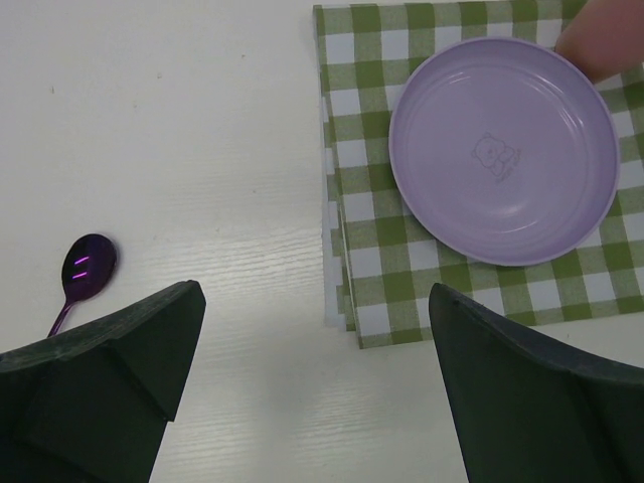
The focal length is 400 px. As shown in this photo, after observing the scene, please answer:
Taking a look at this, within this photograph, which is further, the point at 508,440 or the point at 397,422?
the point at 397,422

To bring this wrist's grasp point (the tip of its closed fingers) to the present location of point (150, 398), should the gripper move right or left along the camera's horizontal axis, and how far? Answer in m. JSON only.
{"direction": "left", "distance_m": 0.044}

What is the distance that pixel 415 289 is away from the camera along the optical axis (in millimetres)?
332

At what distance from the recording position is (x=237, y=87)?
0.348 metres

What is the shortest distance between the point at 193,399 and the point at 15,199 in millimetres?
222

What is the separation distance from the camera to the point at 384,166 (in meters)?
0.345

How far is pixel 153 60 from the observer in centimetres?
34.6

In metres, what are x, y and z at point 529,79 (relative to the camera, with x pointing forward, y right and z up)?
(0.356, 0.186, 0.151)

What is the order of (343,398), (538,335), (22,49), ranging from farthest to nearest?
(22,49) > (343,398) > (538,335)

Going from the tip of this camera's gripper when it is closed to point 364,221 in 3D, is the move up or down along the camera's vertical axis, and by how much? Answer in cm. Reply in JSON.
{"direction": "up", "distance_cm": 3.6}

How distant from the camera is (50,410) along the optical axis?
0.229 ft

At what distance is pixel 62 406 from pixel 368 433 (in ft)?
0.937

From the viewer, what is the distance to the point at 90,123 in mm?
335

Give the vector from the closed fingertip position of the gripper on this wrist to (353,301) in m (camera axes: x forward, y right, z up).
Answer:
(0.178, 0.027, -0.030)

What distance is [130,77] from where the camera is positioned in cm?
34.2

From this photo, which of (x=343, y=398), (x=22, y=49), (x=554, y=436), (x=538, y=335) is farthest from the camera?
(x=22, y=49)

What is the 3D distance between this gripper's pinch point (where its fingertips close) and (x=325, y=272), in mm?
182

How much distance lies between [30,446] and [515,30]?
1.455 feet

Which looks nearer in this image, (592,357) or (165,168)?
(592,357)

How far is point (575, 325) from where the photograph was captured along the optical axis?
338 mm

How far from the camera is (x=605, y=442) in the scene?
0.187 ft

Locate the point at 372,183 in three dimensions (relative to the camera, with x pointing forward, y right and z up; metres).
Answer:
(0.342, 0.040, 0.054)

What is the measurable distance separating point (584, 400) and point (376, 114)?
1.061 ft

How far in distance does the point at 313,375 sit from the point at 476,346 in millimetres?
239

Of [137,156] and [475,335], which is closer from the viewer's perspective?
[475,335]

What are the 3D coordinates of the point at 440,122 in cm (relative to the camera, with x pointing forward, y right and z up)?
(34.8, 10.1, 10.9)

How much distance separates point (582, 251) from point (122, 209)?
0.399m
